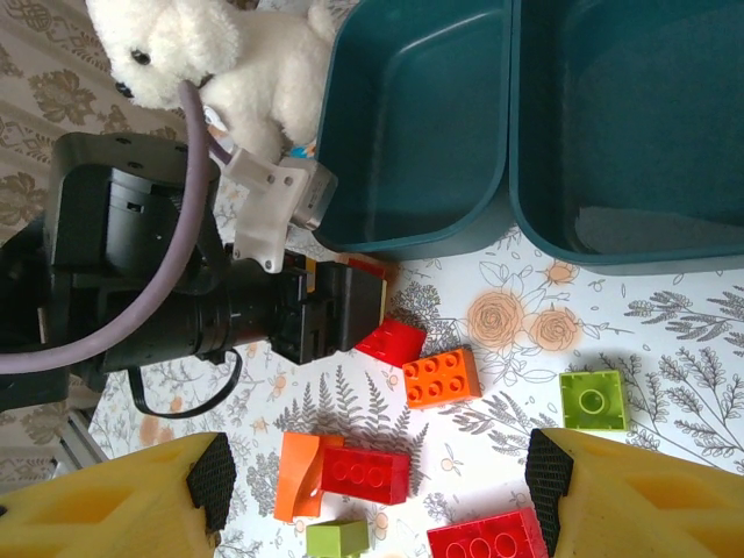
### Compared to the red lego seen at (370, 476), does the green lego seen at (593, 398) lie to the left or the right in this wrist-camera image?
right

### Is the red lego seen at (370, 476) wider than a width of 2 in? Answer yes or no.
No

